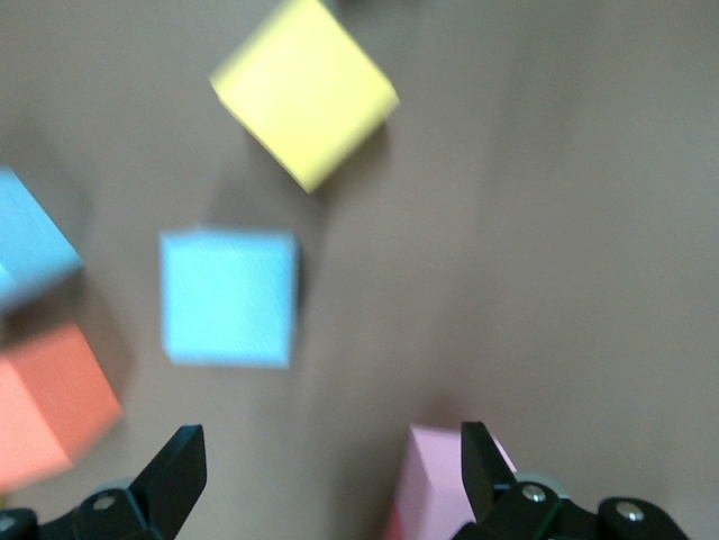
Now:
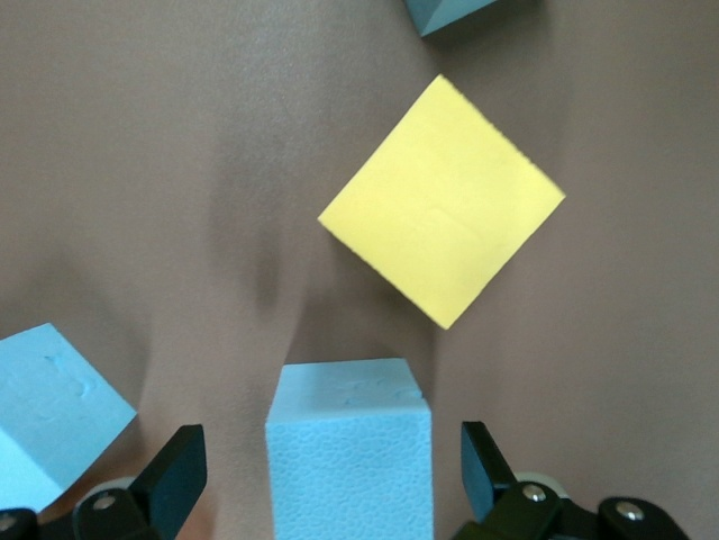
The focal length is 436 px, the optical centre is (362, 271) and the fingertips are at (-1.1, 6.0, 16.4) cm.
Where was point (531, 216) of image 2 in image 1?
[368, 104]
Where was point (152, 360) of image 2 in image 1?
[95, 215]
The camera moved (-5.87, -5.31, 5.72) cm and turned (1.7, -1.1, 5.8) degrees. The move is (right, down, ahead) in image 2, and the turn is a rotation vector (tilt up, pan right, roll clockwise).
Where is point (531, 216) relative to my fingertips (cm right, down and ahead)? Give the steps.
In image 1: (368, 104)
Lens distortion: small
With the camera's turn undone = (368, 104) rotated by (-1.7, 1.1, -5.8) degrees = (360, 118)
Parallax in x = 360 - 531 = -171 px
Pixels from centre = 360 - 362 = -2 px
Depth = (focal length × move right - pixels from centre × move ahead) / parallax = (436 × (-5.87) - (-2) × 5.72) / (-171) = (-2559.32 - (-11.44)) / (-171) = -2547.88 / (-171) = 14.9 cm
Right of the camera = (x - centre x) × depth / focal length = (531 - 362) × 14.9 / 436 = 5.8 cm
Down from the camera = (y - centre y) × depth / focal length = (216 - 271) × 14.9 / 436 = -1.9 cm
From the fingertips = (right, down, depth) - fingertips = (5.8, -1.9, 14.9) - (-1.1, 6.0, 16.4) = (6.9, -7.9, -1.5) cm
Between the fingers? no
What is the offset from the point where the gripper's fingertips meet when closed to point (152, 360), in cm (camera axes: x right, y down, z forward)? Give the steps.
In image 1: (95, 215)
Lens distortion: small
With the camera's turn undone = (95, 215) rotated by (-1.7, 1.1, -5.8) degrees = (103, 255)
Parallax in y = 255 - 360 = -105 px
Pixels from centre = 255 - 271 = -16 px
Depth = (focal length × move down - pixels from centre × move ahead) / parallax = (436 × (-5.31) - (-16) × 5.72) / (-105) = (-2315.16 - (-91.52)) / (-105) = -2223.64 / (-105) = 21.2 cm
Right of the camera = (x - centre x) × depth / focal length = (152 - 362) × 21.2 / 436 = -10.2 cm
Down from the camera = (y - centre y) × depth / focal length = (360 - 271) × 21.2 / 436 = 4.3 cm
From the fingertips = (right, down, depth) - fingertips = (-10.2, 4.3, 21.2) - (-1.1, 6.0, 16.4) = (-9.1, -1.7, 4.8) cm
Between the fingers? no
